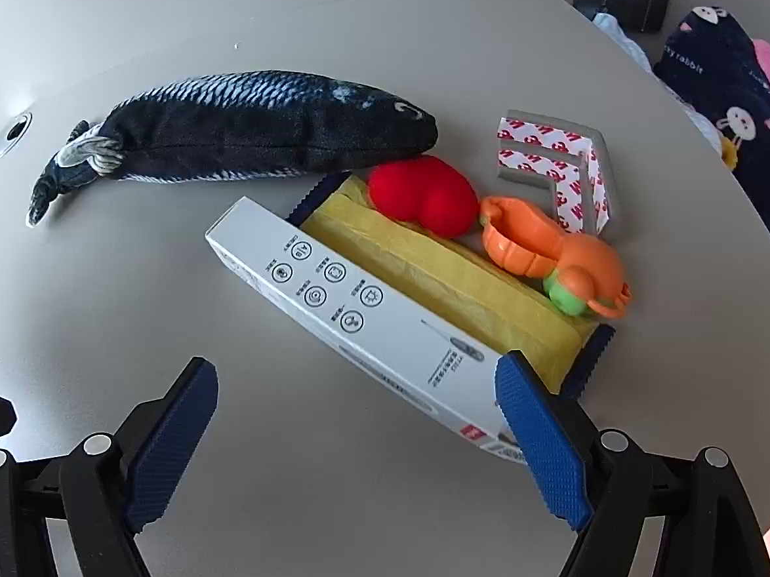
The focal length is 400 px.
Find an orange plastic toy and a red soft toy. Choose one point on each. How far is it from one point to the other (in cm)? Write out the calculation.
Orange plastic toy: at (559, 259), depth ≈ 14.5 cm
Red soft toy: at (424, 193), depth ≈ 16.4 cm
Difference across the image ≈ 5.9 cm
Depth difference = 16.4 - 14.5 = 1.9 cm
Total distance = sqrt(difference across the image^2 + depth difference^2) = sqrt(5.9^2 + 1.9^2) = 6.2 cm
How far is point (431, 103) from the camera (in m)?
0.235
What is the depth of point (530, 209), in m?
0.161
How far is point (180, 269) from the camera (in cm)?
18.9
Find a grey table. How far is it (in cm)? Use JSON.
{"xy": [329, 534], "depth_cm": 12.5}
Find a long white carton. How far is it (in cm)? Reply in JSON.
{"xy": [355, 318], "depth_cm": 14.1}
